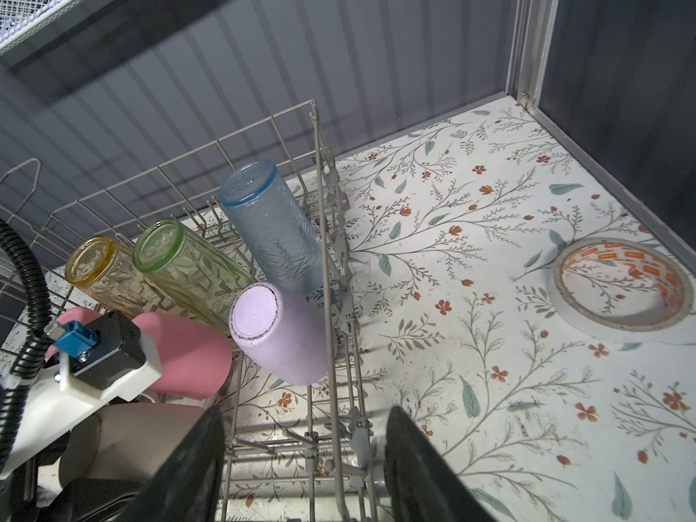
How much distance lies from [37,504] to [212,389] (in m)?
0.171

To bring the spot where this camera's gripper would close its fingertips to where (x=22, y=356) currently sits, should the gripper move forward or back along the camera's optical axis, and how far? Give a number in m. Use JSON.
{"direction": "forward", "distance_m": 0.034}

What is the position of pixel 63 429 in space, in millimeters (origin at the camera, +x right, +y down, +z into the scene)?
(-166, 92, 149)

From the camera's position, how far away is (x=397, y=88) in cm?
52.3

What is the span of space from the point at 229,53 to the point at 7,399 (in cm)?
48.2

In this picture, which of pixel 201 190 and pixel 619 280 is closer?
pixel 619 280

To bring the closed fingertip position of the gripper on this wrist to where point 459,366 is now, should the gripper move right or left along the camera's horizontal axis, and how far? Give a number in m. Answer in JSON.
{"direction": "right", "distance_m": 0.124}

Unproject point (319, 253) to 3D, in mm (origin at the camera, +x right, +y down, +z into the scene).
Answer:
(-35, -8, 339)

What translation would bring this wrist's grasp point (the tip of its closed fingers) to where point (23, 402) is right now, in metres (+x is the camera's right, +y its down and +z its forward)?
(-0.160, 0.024, 0.041)

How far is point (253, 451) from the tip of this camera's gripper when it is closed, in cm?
23.7

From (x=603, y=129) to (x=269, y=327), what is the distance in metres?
0.489

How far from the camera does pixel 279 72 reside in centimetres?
46.6

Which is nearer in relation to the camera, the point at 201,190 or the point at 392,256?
the point at 392,256

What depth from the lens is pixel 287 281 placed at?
0.333 m

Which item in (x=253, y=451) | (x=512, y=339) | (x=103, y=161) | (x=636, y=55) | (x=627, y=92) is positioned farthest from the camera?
(x=103, y=161)

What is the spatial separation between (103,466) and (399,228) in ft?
1.292

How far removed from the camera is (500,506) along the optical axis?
25.6 cm

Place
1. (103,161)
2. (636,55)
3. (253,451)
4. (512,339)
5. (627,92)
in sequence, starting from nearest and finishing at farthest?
(253,451) < (512,339) < (636,55) < (627,92) < (103,161)

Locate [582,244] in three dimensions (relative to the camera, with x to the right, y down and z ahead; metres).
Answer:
(0.229, -0.016, 0.329)

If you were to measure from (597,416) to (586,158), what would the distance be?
0.344 m

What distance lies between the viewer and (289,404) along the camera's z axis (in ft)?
1.102

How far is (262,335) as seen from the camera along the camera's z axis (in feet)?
0.724

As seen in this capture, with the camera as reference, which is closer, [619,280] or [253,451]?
[253,451]

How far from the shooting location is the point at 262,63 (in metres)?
0.451

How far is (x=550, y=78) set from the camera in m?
0.499

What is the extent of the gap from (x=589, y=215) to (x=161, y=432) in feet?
1.582

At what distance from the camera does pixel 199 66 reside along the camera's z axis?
43.6cm
